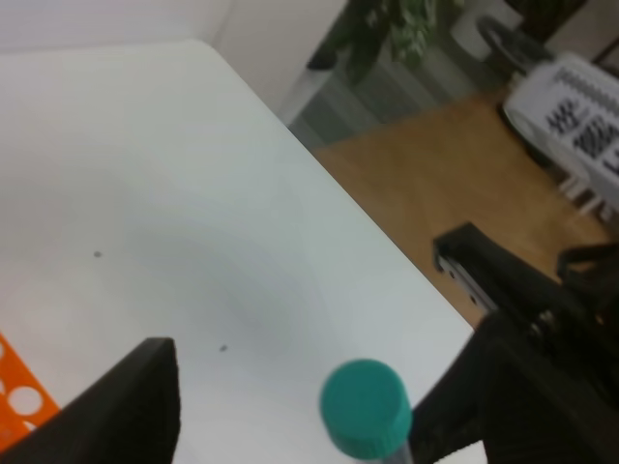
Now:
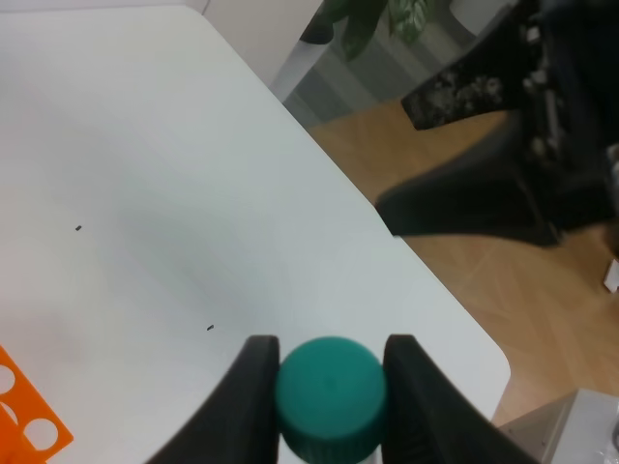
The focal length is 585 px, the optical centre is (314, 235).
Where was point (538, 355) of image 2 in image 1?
hidden
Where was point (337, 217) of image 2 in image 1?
[343, 239]
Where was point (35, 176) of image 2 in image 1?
[57, 204]
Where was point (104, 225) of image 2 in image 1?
[122, 250]
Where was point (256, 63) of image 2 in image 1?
[263, 90]
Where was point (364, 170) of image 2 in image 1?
[368, 191]
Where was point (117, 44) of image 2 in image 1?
[132, 77]
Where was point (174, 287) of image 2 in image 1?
[188, 309]
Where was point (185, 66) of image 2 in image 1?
[196, 96]
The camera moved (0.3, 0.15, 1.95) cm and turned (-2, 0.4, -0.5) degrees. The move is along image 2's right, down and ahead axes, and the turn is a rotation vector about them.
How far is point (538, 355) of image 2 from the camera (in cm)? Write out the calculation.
Same point in image 1: hidden, so can't triangulate
Depth by eye ≈ 232.2 cm
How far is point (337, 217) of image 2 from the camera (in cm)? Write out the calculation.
Same point in image 1: (343, 239)
Lens distortion: small
With the camera's turn undone = (343, 239) rotated by (2, -0.4, 0.5) degrees = (339, 219)
Parallax in x = 339 - 337 = 2 px, too small to triangulate
Depth by eye ≈ 60.3 cm
